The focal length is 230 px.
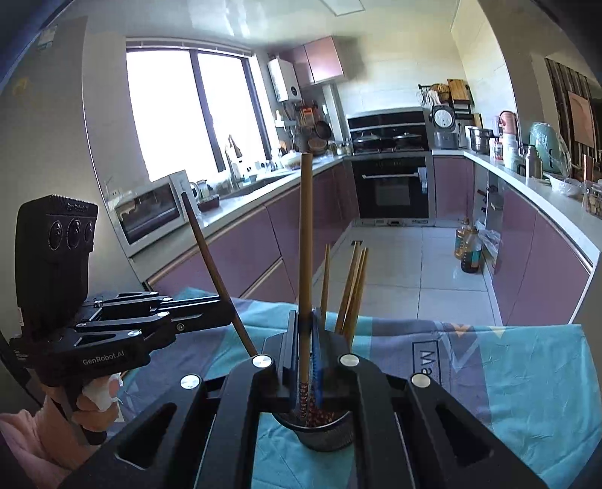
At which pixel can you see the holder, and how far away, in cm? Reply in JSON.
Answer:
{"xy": [324, 429], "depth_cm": 14.2}

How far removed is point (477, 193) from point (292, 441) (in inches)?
80.80

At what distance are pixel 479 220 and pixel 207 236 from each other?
6.104 feet

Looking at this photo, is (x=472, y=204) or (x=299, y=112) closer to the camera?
(x=472, y=204)

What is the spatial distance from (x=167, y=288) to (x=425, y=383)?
77.9cm

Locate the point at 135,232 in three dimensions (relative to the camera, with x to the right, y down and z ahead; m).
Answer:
(-0.652, -0.108, 0.727)

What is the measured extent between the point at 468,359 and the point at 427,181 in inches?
82.33

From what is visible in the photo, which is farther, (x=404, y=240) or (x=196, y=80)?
(x=404, y=240)

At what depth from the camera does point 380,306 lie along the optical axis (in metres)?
1.34

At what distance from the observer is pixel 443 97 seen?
1.63 meters

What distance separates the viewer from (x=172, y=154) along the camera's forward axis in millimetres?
1283

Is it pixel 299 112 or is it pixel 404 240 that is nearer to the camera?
pixel 404 240

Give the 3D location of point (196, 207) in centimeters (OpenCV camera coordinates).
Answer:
(-50.2, -25.1, 99.6)

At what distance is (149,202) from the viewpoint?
0.77 metres

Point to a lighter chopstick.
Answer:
(305,245)

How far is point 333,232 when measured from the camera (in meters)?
2.00

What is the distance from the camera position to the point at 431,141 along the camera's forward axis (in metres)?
1.89

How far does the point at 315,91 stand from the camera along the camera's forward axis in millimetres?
2229

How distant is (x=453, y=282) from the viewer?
1337 millimetres
